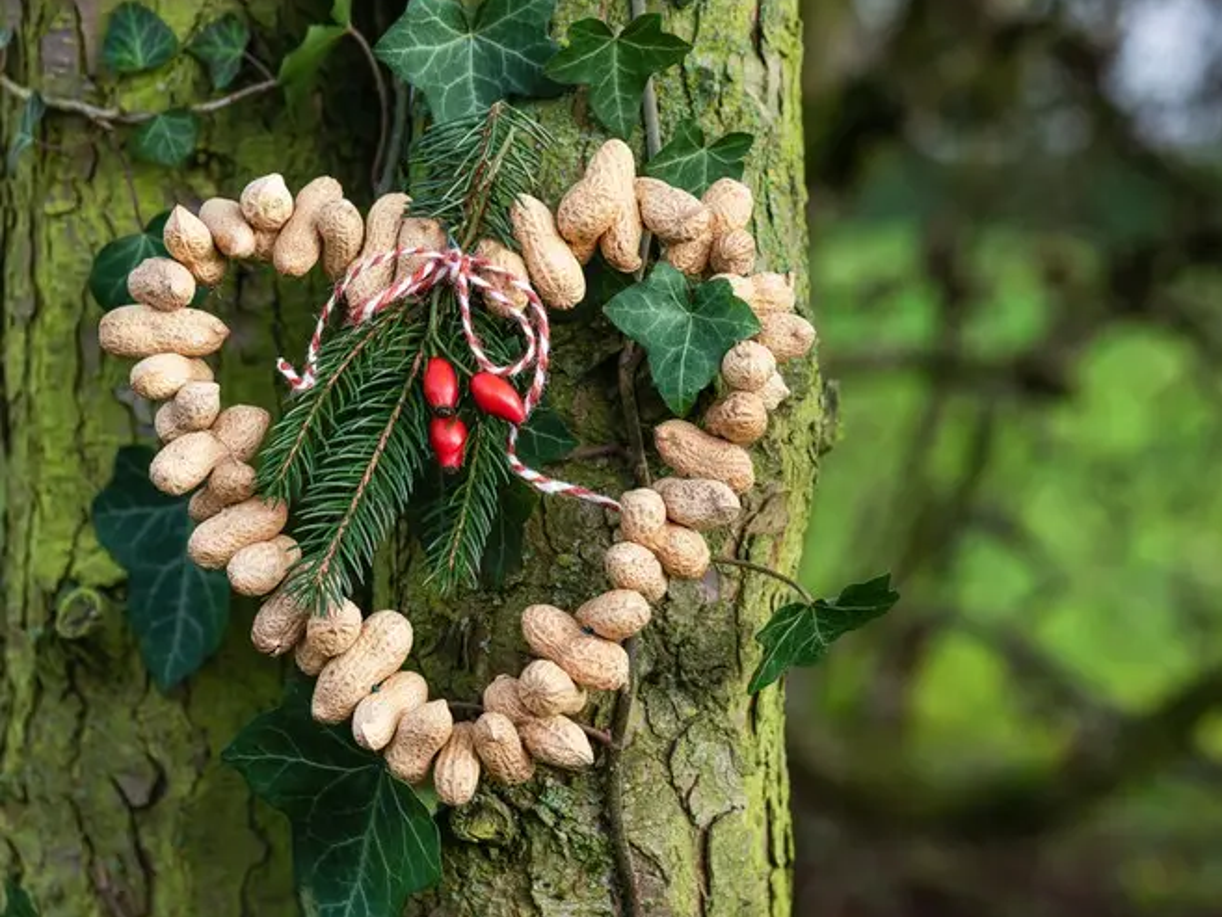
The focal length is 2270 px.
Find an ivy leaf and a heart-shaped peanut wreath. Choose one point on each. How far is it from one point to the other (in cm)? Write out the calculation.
Ivy leaf: at (160, 570), depth ≈ 73.6 cm
Heart-shaped peanut wreath: at (425, 404), depth ≈ 64.1 cm
Difference in the image plane ≈ 11.0 cm
Depth difference = 73.6 - 64.1 = 9.5 cm
Total distance = sqrt(difference in the image plane^2 + depth difference^2) = sqrt(11.0^2 + 9.5^2) = 14.5 cm
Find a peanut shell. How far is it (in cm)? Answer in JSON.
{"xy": [160, 332], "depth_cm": 64.7}
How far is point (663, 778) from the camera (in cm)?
67.7
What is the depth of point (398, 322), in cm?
64.3
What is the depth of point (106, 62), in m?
0.738
